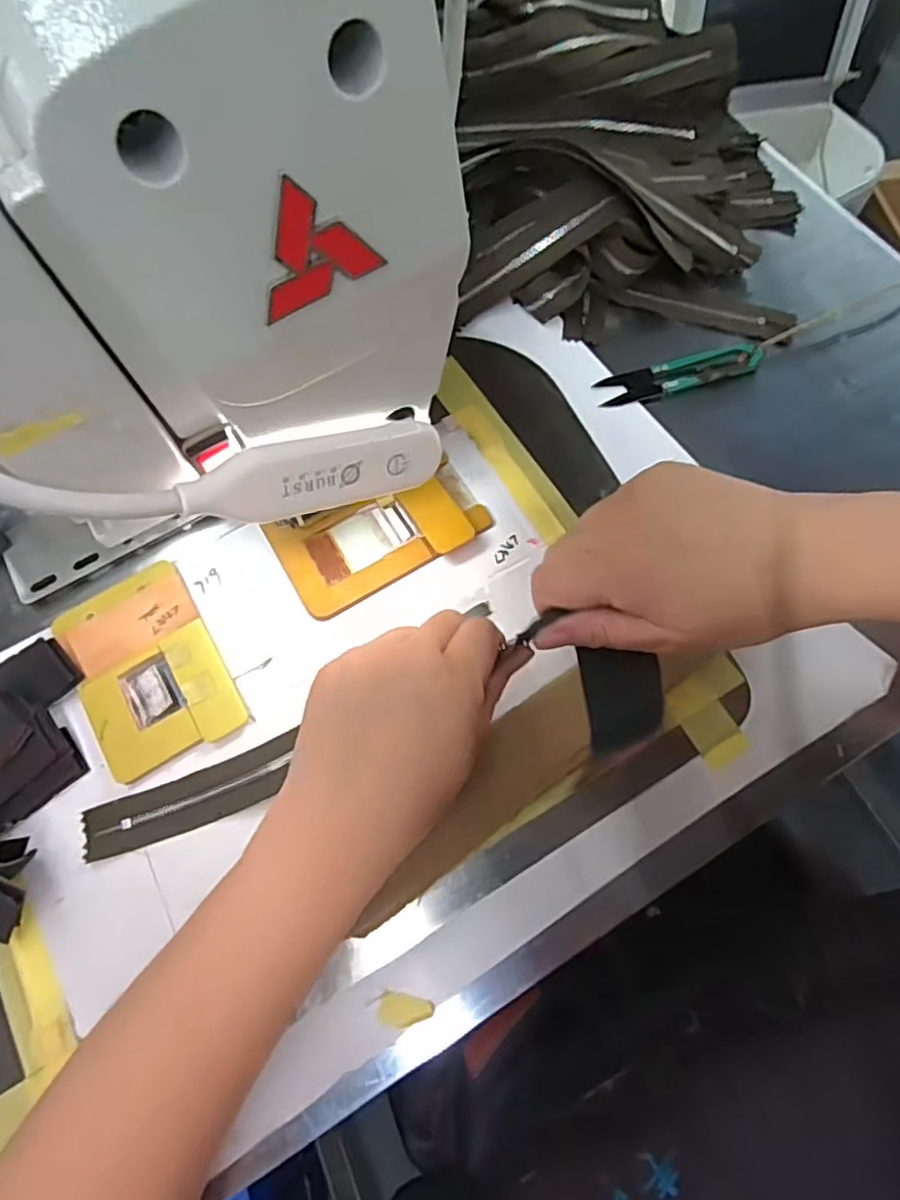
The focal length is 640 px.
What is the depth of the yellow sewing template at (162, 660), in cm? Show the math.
Opposite edges: (105, 590), (187, 752)
Actual size ≈ 9.7 cm
Size in the image = √((187 - 105)² + (752 - 590)²) = 182 px
Depth = focal length × actual size / size in the image = 640 × 9.7 / 182 = 34.1 cm
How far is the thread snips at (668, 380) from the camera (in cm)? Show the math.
Opposite edges: (595, 389), (760, 346)
Actual size ≈ 10.6 cm
Size in the image = √((760 - 595)² + (389 - 346)²) = 171 px
Depth = focal length × actual size / size in the image = 640 × 10.6 / 171 = 39.7 cm
